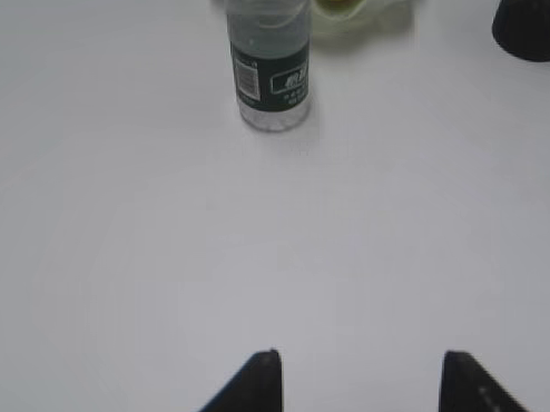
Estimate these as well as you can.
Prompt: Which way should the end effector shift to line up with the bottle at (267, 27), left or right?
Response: left

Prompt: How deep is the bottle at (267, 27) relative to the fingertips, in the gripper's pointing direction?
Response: 11.4 in

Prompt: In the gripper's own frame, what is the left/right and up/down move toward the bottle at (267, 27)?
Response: left by 2.3 in / up by 3.0 in

